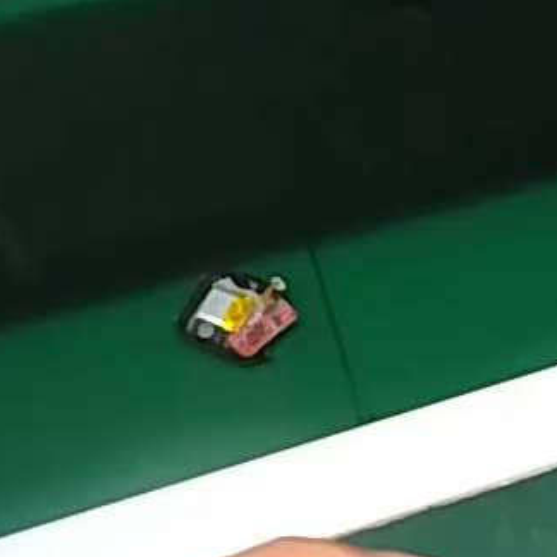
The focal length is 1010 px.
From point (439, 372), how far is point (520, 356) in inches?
1.44

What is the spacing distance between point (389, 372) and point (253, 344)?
6.0 centimetres

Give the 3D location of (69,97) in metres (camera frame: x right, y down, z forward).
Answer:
(-0.180, -0.160, 0.903)

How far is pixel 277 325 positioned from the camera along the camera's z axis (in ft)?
1.479

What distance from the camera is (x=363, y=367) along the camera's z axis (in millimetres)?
449

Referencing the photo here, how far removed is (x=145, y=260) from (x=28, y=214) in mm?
118

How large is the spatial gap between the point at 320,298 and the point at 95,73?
0.488 m

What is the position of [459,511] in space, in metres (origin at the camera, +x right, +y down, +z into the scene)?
(0.073, 0.093, 0.409)

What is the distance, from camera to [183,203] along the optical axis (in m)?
0.959

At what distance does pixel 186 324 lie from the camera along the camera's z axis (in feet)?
1.522

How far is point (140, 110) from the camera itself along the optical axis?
92.8cm

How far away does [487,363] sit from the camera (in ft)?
1.453

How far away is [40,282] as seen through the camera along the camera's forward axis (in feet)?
3.185

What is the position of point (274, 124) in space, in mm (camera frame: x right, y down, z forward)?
(-4, -147, 962)

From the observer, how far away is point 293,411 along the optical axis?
1.467ft

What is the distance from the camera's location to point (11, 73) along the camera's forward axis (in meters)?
0.857

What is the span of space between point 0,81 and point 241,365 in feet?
1.622
